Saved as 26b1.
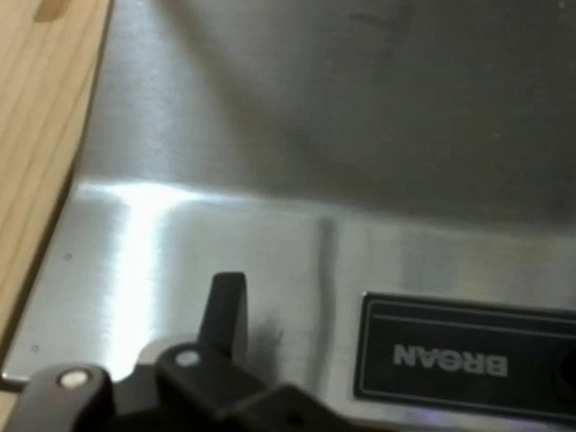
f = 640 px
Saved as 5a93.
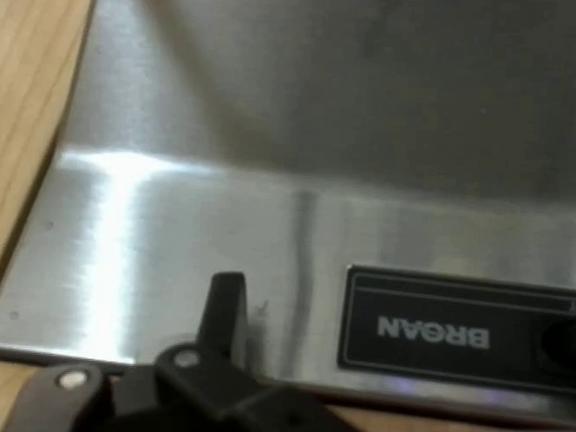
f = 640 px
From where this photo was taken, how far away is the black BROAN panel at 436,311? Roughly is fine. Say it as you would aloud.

one hundred seventy-two millimetres

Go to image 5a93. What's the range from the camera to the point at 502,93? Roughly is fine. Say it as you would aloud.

one hundred seventy millimetres

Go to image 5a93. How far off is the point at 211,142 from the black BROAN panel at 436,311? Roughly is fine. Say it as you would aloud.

eighty-two millimetres

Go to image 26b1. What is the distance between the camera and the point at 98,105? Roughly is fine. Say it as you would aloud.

one hundred eighty-nine millimetres

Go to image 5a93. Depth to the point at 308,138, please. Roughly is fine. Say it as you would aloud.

one hundred eighty-seven millimetres

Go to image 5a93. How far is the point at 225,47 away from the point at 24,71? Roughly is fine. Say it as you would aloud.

ninety-five millimetres

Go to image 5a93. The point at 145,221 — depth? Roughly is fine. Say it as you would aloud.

one hundred ninety millimetres

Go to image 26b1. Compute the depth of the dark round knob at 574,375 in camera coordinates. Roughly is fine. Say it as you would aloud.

one hundred sixty-two millimetres

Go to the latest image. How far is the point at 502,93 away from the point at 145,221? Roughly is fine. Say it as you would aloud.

one hundred seven millimetres

